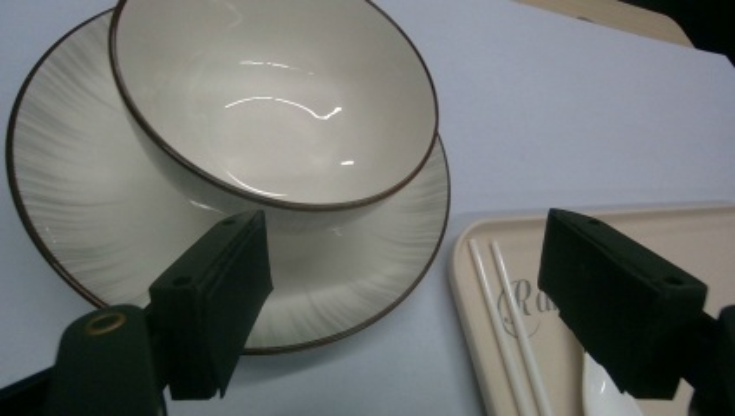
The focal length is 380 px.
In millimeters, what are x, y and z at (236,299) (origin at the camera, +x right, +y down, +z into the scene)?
(-27, 18, 76)

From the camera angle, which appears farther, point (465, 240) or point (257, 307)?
point (465, 240)

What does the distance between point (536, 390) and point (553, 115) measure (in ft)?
0.720

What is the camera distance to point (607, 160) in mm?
315

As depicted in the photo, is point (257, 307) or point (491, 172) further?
point (491, 172)

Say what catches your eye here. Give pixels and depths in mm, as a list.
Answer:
- ribbed plate [104,215]: 147 mm

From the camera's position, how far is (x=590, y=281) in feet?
0.265

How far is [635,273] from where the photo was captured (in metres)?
0.070

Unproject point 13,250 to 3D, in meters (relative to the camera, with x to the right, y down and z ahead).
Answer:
(-0.136, 0.016, 0.143)

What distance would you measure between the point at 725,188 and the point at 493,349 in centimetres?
35.3

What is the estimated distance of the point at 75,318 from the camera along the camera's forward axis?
0.462 ft

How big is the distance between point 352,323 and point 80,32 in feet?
0.537

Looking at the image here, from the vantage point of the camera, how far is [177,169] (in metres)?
0.110

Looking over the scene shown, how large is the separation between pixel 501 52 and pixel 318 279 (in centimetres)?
26.2

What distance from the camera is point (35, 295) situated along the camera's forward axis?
5.49 inches

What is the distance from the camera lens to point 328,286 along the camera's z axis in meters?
0.171

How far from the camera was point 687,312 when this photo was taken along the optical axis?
65 millimetres

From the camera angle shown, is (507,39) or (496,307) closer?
(496,307)
